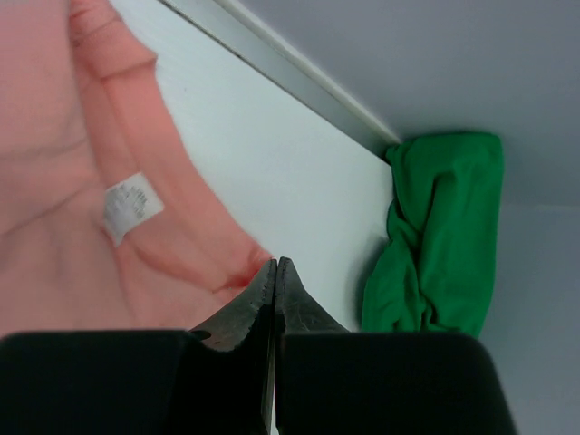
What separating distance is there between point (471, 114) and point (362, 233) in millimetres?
132

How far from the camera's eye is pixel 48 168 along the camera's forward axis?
0.492ft

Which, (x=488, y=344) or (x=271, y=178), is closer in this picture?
(x=271, y=178)

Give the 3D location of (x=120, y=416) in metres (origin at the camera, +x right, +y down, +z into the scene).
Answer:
(-0.014, 0.016, 0.030)

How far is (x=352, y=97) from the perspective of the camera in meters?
0.309

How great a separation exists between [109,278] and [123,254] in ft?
0.048

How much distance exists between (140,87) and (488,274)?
342 mm

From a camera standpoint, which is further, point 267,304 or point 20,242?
point 20,242

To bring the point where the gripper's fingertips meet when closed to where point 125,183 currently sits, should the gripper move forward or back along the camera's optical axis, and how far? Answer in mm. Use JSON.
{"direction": "forward", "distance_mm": 34}

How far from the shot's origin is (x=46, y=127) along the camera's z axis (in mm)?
144

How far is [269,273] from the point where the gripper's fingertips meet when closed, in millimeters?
23

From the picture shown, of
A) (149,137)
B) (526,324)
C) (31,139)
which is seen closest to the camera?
(31,139)

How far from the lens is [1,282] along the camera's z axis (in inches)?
5.69

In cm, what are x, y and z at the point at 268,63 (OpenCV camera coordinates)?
(-1.6, -11.0, 25.1)

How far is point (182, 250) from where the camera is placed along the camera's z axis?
206mm

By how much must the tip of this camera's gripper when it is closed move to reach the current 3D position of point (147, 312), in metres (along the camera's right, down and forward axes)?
(-0.073, 0.031, 0.044)

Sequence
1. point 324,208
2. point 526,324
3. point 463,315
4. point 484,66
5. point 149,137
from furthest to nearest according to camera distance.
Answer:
point 526,324, point 463,315, point 324,208, point 484,66, point 149,137

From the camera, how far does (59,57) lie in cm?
14.5

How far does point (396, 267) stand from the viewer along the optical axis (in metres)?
0.311

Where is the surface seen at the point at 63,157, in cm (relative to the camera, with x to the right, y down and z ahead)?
(-9.9, -2.7, 15.4)

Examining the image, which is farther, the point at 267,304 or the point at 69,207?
the point at 69,207

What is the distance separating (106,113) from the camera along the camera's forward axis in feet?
0.560

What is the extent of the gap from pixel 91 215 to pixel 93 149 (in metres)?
0.032

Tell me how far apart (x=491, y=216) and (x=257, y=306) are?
0.998 ft

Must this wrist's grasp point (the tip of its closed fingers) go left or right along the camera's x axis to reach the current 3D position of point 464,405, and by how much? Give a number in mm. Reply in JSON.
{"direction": "right", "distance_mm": 20}

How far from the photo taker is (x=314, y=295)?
288 millimetres

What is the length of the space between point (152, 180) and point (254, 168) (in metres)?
0.074
